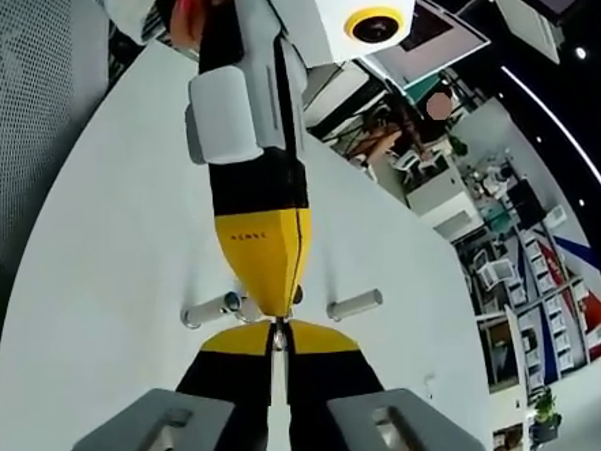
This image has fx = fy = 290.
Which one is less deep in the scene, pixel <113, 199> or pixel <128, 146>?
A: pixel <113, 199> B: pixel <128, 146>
A: pixel <113, 199>
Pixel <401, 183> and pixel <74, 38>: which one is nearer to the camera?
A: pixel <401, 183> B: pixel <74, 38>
B: pixel <74, 38>
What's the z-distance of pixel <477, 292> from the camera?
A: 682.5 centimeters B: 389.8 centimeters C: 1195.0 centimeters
B: 389.8 centimeters
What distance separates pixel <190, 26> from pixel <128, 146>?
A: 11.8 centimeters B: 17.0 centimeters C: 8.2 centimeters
B: 17.0 centimeters
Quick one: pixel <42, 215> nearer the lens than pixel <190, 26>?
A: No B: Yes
A: No
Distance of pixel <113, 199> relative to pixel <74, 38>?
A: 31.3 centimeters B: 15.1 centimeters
B: 15.1 centimeters
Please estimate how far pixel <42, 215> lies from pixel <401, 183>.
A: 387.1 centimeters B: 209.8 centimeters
A: 387.1 centimeters
